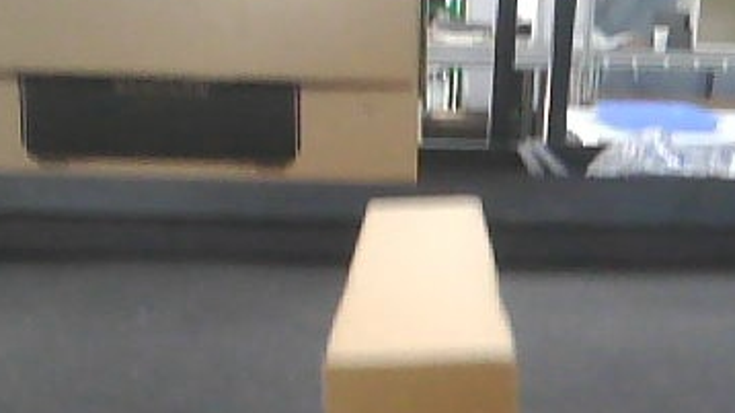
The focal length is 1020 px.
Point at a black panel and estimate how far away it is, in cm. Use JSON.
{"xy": [150, 89], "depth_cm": 92.1}
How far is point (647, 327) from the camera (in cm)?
79.2
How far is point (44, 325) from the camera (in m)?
0.761
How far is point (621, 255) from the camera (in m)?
0.969
